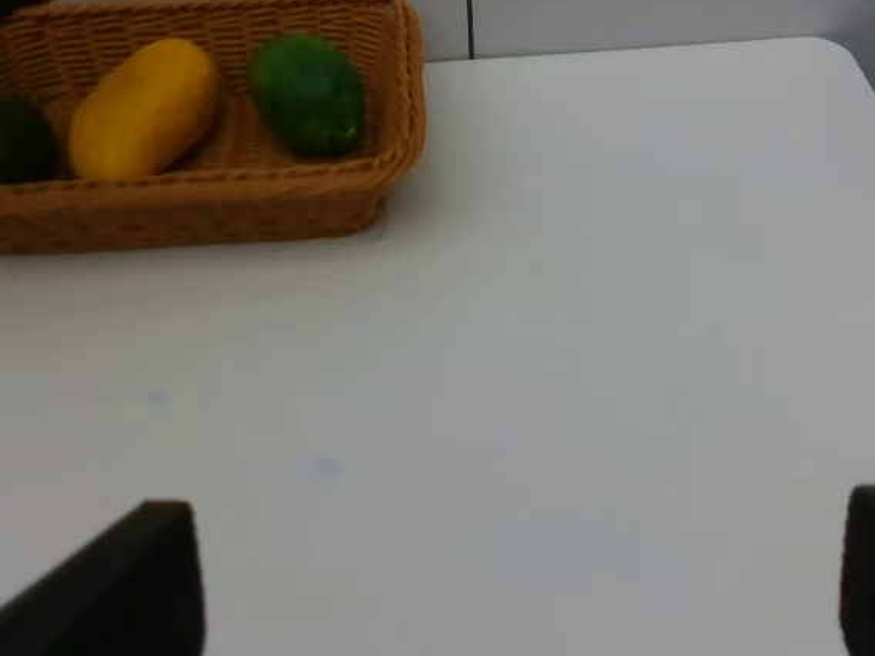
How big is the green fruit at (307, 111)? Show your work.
Real size ≈ 7.3 cm
Edges: (307, 34), (307, 154)
Apparent size = 154 - 34 = 120 px
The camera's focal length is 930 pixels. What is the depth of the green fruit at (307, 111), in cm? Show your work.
Depth = focal length · real size / apparent size = 930 · 7.3 / 120 = 56.6 cm
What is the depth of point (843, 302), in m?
0.50
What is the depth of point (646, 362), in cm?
47.7
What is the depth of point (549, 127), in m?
0.62
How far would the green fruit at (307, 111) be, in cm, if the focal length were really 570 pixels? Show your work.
Depth = focal length · real size / apparent size = 570 · 7.3 / 120 = 34.7 cm
